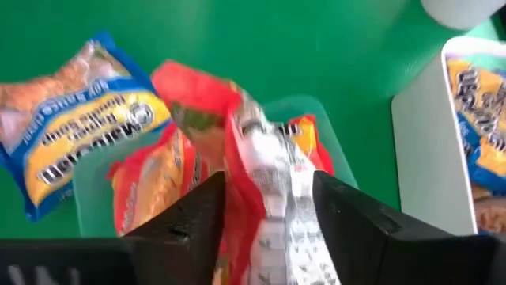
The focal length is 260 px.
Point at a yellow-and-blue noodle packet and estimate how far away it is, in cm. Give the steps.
Pixel: (478, 85)
Endpoints: (474, 67), (498, 194)
Span in the image = sqrt((498 - 474)^2 + (194 - 67)^2) = 129 px
True span: about 10.8 cm
Distance = focal length * true span / span in the image = 260 * 10.8 / 129 = 21.8 cm
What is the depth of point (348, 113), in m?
0.281
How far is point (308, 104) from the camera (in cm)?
27.9
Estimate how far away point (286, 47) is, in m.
0.300
